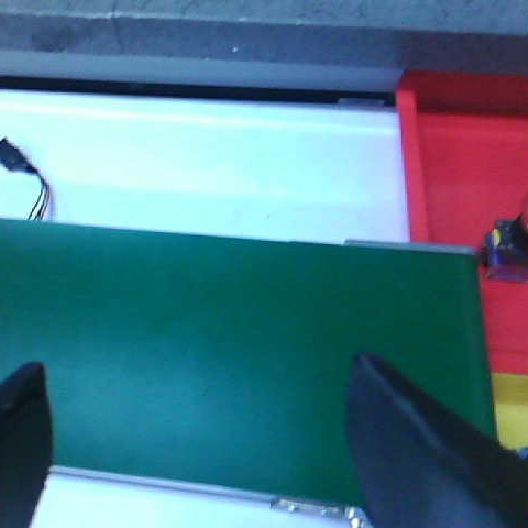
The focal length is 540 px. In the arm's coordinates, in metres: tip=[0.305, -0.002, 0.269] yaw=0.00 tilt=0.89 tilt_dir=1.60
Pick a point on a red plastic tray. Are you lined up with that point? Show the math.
Red plastic tray: pixel (476, 131)
Going straight down, the gripper lands at: (223, 498)
Error right in the image ≈ 0.212 m
Error up in the image ≈ 0.272 m
Image right, in the arm's axes = (cos(yaw), sin(yaw)) = (cos(0.00), sin(0.00)) = (1.000, 0.000)
Image up, in the arm's axes = (-sin(yaw), cos(yaw)) = (0.000, 1.000)
Move = error right × image right + error up × image up = 0.212 × (1.000, 0.000) + 0.272 × (0.000, 1.000) = (0.212, 0.272) m
Goal = tip + move = (0.305, -0.002) + (0.212, 0.272) = (0.517, 0.270) m
Distance to move = √(0.212² + 0.272²) = 0.345 m
Lined up (within 0.02 m)? 0.345 ≥ 0.02, so no
